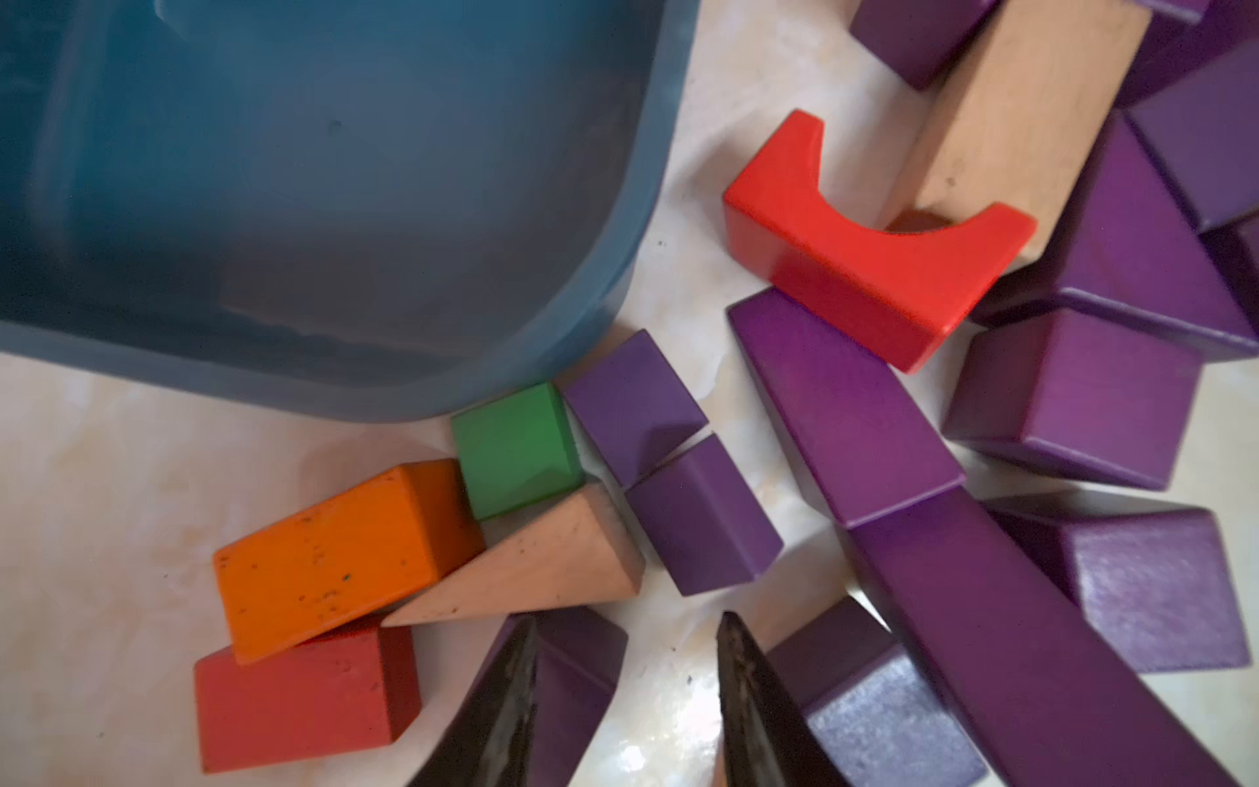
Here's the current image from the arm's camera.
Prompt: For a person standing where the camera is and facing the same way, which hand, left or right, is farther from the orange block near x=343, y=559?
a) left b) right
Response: b

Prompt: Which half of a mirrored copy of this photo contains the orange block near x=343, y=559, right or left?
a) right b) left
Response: a

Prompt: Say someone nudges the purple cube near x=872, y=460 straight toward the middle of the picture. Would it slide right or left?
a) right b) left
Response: b

